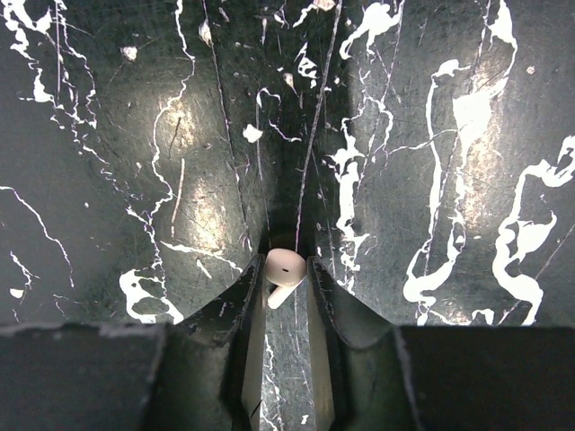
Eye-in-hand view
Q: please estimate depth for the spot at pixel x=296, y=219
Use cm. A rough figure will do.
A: 15 cm
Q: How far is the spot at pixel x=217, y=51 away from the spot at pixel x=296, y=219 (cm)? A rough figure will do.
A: 7 cm
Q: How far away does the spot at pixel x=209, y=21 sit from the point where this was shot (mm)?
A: 114 mm
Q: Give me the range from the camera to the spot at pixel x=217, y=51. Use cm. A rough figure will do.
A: 12 cm
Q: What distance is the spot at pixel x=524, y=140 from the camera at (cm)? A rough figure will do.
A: 13 cm
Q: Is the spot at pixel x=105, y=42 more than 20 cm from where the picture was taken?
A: no
